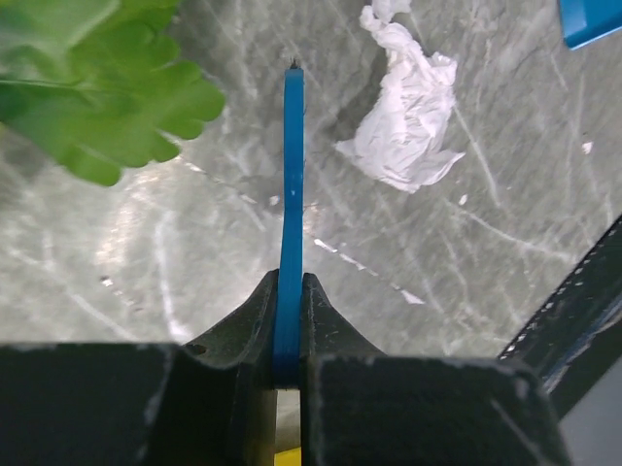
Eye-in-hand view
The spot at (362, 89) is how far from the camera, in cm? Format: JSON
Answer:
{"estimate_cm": 24.7}
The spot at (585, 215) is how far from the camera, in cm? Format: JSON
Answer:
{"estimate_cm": 31.2}
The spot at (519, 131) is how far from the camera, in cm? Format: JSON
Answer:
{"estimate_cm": 27.6}
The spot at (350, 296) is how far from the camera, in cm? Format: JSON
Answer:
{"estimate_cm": 29.8}
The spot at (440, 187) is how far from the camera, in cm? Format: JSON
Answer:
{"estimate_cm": 28.0}
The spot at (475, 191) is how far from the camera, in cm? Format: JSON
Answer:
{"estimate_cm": 28.6}
